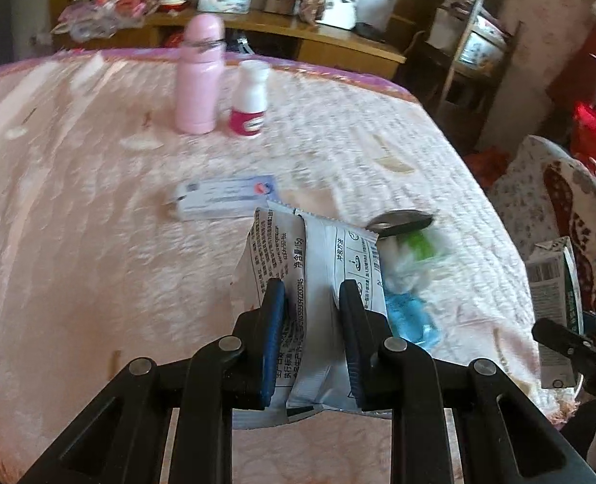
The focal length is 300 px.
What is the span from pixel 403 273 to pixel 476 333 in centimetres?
12.7

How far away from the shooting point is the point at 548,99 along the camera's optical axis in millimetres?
1107

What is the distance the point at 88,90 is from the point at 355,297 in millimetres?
598

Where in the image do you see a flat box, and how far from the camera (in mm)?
(227, 196), 303 mm

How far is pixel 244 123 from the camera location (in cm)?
37.8

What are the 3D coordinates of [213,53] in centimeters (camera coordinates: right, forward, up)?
(-10.7, 30.1, 22.9)

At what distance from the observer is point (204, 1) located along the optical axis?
1.049m

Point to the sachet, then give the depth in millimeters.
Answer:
(315, 288), 111 millimeters

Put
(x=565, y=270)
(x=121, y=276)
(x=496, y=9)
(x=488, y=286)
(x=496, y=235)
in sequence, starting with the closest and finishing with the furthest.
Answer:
1. (x=565, y=270)
2. (x=121, y=276)
3. (x=488, y=286)
4. (x=496, y=235)
5. (x=496, y=9)

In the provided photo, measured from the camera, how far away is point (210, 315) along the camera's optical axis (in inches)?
9.47

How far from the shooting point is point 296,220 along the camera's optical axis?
0.129 metres

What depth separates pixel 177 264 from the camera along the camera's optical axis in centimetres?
26.2

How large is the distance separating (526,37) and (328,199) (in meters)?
1.738

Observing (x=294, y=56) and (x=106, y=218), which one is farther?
(x=294, y=56)

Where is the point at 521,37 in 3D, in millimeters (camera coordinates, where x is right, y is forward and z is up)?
(1245, 993, 1113)

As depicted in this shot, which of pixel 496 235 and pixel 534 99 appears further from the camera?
pixel 534 99

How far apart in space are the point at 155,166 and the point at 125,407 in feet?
1.097

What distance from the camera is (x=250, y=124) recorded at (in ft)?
1.250

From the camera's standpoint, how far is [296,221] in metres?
0.129
